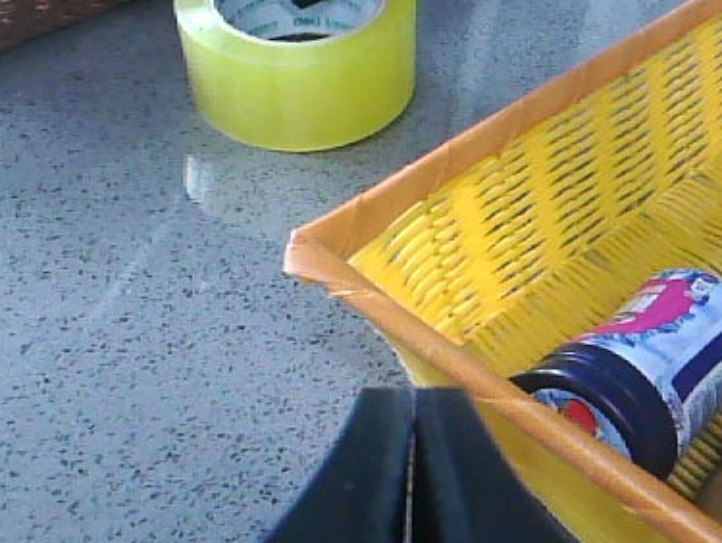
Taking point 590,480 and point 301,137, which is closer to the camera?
point 590,480

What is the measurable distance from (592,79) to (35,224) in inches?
8.95

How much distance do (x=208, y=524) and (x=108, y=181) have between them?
0.580ft

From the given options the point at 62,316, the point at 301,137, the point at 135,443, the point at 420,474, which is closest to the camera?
the point at 420,474

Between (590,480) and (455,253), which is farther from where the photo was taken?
(455,253)

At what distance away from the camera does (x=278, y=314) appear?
0.359 metres

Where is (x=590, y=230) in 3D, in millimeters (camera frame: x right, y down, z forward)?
(94, -17, 383)

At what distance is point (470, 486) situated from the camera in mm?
88

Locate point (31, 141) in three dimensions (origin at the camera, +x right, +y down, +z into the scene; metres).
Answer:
(-0.146, -0.058, 0.429)

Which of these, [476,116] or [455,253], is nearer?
[455,253]

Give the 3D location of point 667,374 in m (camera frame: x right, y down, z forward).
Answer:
(0.088, 0.030, 0.270)

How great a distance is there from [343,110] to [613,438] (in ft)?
0.712

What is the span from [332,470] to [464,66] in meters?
0.445

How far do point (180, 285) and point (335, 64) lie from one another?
4.62 inches

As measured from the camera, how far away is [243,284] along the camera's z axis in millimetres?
371

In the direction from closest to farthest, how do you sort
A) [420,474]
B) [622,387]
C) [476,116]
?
[420,474], [622,387], [476,116]

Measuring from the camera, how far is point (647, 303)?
0.299m

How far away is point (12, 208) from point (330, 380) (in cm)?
15.6

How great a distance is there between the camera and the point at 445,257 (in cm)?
32.0

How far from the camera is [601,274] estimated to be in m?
0.374

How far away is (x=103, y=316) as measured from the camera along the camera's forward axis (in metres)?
0.353

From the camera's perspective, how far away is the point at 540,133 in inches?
13.51

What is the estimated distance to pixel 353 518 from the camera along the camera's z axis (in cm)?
8.3
